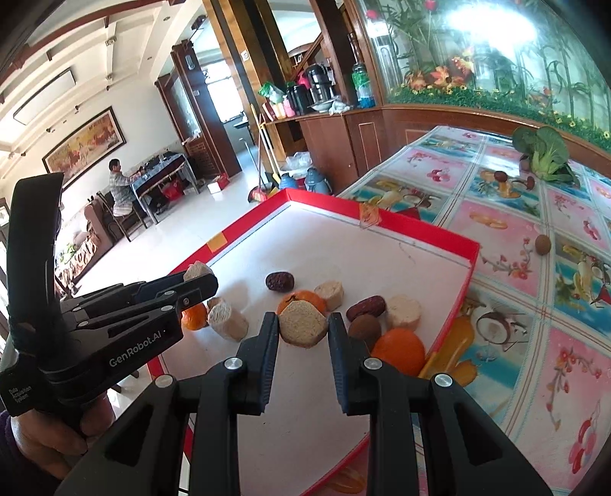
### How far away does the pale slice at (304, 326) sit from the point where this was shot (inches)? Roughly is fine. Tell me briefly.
Approximately 5 inches.

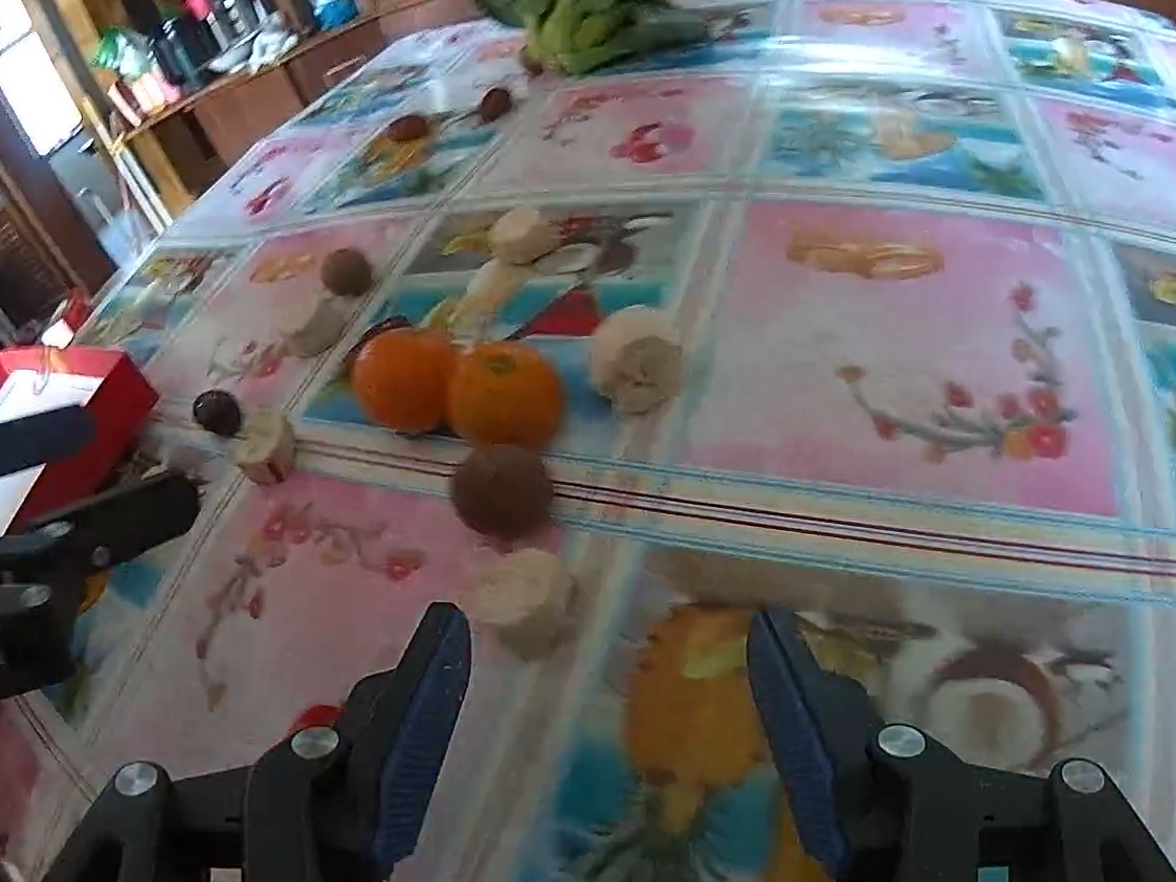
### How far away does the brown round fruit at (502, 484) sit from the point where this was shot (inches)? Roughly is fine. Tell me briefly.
Approximately 6 inches.

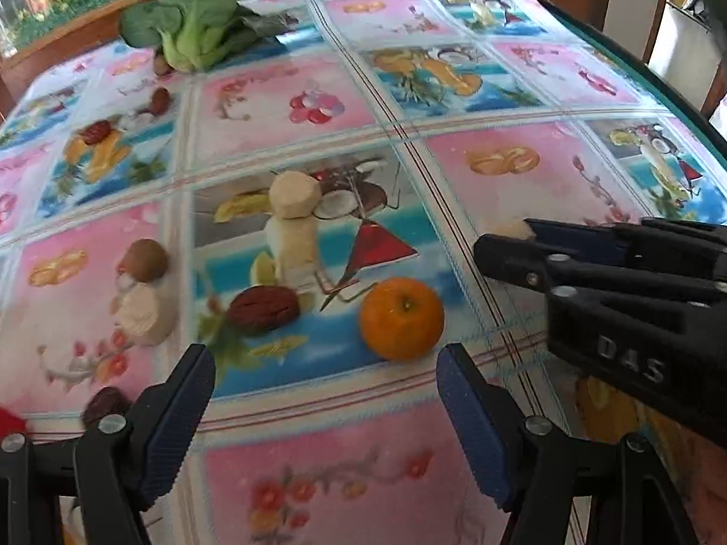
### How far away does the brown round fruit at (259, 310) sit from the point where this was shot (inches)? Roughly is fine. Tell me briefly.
Approximately 6 inches.

